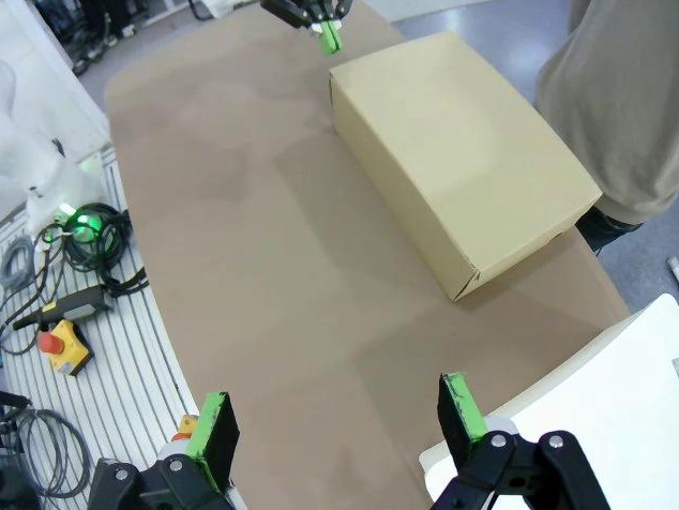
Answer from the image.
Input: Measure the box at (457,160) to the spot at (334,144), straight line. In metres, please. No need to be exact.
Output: 0.23
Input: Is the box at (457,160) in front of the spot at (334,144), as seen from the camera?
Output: Yes
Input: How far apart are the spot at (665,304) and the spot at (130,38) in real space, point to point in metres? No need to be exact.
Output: 2.86
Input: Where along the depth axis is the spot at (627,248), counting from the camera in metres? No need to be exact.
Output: 1.22
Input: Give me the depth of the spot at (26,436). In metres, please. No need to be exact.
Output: 0.54
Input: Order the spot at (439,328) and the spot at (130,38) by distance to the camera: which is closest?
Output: spot at (439,328)
